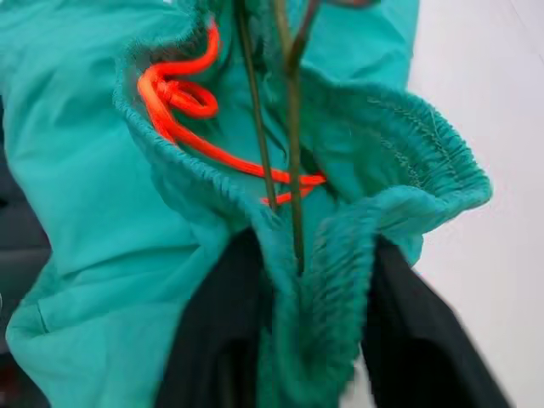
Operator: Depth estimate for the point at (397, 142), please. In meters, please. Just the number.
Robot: 0.106
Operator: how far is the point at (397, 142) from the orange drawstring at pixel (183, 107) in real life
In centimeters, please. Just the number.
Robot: 7.8
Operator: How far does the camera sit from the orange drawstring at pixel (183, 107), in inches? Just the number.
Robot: 5.0
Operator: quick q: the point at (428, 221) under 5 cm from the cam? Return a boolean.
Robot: false
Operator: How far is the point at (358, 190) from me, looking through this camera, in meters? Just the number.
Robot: 0.127
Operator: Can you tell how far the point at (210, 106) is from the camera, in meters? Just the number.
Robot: 0.138
